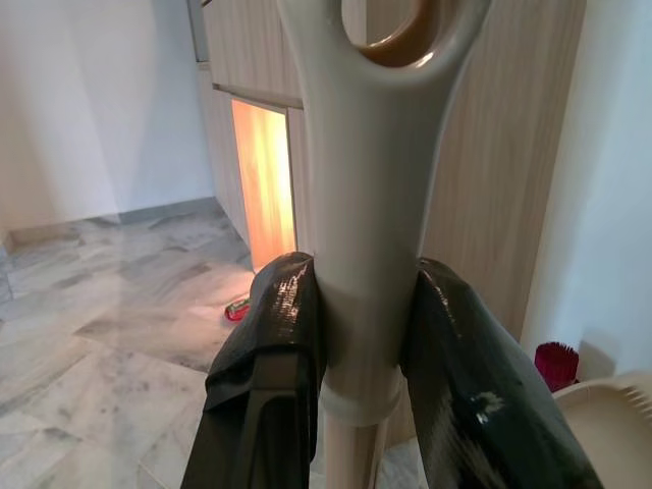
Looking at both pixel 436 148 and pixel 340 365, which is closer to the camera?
pixel 436 148

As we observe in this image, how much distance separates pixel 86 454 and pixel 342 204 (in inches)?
48.39

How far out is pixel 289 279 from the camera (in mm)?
81

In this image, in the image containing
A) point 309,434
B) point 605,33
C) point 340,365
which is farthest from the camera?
point 605,33

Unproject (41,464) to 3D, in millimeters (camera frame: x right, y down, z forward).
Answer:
(-692, 527, 992)

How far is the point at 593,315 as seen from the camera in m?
0.851

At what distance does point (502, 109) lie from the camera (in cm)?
77.6

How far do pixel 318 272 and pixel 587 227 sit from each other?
3.017 feet

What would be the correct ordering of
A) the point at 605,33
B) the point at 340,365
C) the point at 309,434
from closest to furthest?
the point at 309,434, the point at 340,365, the point at 605,33

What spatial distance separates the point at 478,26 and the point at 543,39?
864 millimetres

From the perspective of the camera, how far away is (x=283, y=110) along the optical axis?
1.010 m

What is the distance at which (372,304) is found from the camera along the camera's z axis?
0.078 meters

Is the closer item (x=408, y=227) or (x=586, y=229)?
(x=408, y=227)

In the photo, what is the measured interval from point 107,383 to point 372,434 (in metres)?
1.362

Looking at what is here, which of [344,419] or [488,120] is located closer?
[344,419]

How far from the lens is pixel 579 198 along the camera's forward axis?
2.769ft

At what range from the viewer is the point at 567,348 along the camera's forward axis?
82.7 cm

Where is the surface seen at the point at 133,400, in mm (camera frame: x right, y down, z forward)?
(-554, 444, 1166)

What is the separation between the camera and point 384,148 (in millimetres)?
63

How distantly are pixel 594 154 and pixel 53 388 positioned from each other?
1524mm

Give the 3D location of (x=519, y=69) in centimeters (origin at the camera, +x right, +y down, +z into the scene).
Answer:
(34.6, -32.0, 76.1)

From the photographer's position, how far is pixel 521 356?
0.064 meters

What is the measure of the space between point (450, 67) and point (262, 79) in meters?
1.140
